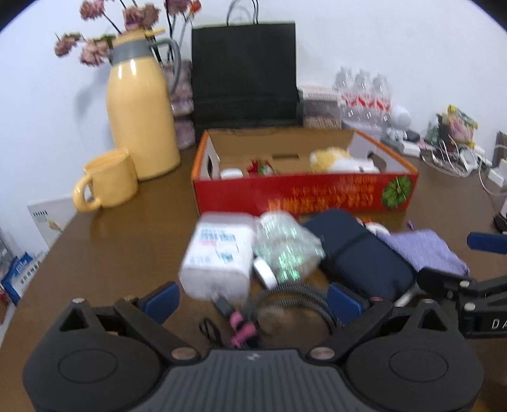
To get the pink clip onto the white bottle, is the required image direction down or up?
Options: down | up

up

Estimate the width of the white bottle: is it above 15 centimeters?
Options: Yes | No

No

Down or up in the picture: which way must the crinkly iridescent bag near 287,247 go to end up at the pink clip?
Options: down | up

down

